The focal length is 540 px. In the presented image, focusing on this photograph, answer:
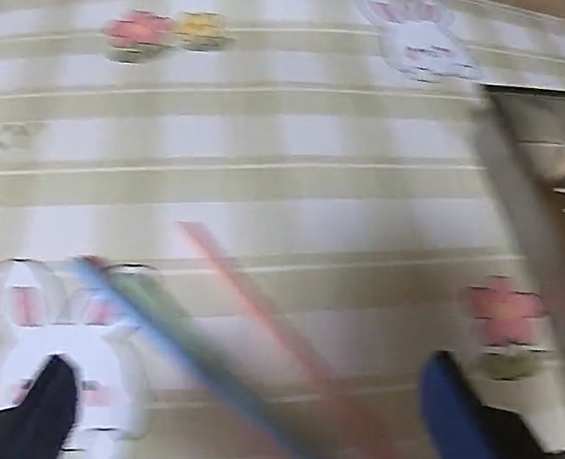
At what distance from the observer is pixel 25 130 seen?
0.896 feet

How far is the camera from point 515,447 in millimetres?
79

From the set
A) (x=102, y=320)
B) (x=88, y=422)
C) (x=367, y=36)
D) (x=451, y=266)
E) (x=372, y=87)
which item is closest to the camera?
(x=88, y=422)

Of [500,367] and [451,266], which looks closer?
[500,367]

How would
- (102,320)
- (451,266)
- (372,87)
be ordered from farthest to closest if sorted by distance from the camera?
(372,87), (451,266), (102,320)

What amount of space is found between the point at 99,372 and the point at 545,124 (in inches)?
11.41

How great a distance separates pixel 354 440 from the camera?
203 mm

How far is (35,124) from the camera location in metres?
0.28

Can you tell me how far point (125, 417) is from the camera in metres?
0.20

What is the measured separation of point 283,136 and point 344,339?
12.1 cm

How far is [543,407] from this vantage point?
0.22 meters

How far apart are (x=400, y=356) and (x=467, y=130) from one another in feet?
0.53

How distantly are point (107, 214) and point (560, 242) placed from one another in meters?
0.21

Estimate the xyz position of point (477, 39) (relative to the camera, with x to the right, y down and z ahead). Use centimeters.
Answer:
(15.4, -14.7, 38.3)

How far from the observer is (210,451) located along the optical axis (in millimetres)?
193

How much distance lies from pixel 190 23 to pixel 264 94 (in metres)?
0.09

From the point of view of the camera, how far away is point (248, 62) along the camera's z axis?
1.072 ft

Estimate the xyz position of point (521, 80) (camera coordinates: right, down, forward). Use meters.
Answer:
(0.181, -0.110, 0.365)

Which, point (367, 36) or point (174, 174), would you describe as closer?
point (174, 174)

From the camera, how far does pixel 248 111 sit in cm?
30.1

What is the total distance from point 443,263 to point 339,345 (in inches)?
2.82

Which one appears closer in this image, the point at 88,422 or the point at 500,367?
the point at 88,422

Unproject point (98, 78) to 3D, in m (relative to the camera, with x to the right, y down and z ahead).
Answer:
(-0.111, -0.091, 0.303)
